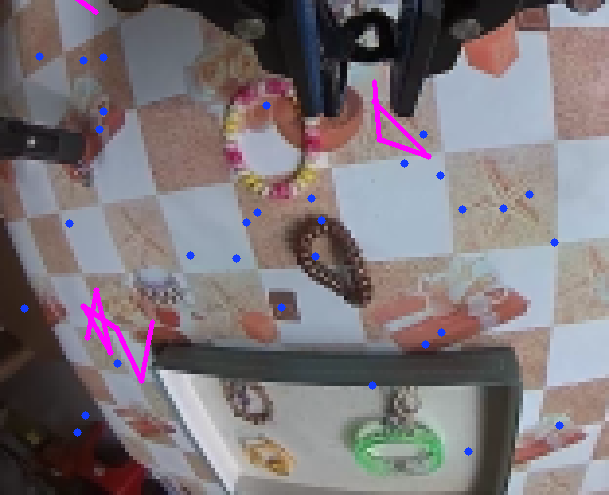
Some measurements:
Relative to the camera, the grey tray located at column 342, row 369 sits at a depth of 27.4 cm.
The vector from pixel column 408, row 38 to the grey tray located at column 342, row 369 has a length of 23.7 cm.
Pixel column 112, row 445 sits 177.5 cm from the camera.
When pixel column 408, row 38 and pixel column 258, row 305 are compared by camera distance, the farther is pixel column 258, row 305.
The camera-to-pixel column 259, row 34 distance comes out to 7.6 cm.
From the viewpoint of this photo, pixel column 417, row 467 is 31.2 cm away.
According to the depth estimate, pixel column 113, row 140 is 27.4 cm from the camera.
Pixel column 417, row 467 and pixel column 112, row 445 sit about 204.9 cm from each other.
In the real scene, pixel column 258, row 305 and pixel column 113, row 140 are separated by 16.7 cm, point to point.
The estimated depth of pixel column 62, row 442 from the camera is 202.5 cm.
